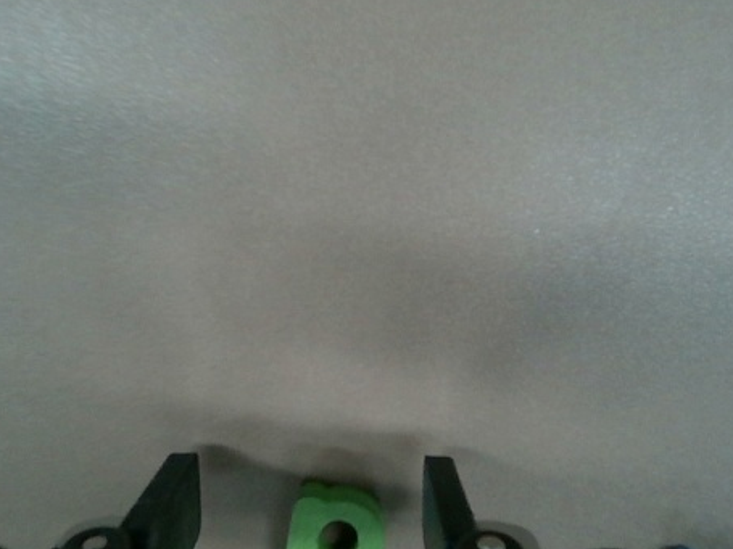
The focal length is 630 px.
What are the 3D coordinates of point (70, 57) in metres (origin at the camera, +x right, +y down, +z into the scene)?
(-0.069, -0.051, 0.142)

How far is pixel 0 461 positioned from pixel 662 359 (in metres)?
0.171

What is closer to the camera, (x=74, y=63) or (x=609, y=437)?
(x=74, y=63)

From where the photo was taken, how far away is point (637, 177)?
0.154 meters

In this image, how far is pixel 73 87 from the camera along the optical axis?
0.144 metres

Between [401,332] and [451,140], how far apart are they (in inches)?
1.91

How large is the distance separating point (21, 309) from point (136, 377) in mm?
32

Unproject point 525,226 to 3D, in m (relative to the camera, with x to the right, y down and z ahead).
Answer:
(0.039, -0.012, 0.155)

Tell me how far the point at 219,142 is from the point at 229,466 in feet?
0.268

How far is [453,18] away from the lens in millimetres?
146

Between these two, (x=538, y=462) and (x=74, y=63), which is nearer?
(x=74, y=63)

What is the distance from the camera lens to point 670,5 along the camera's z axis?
0.148 metres

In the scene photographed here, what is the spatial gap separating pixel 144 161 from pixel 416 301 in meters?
0.074

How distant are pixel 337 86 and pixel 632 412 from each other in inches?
4.40

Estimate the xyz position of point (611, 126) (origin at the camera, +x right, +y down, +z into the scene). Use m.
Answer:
(0.059, -0.036, 0.152)

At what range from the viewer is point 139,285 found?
15.1 cm

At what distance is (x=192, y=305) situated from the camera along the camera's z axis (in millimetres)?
153

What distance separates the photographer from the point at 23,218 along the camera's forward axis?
0.147m

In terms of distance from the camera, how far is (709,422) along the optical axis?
0.165m

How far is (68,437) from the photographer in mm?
155
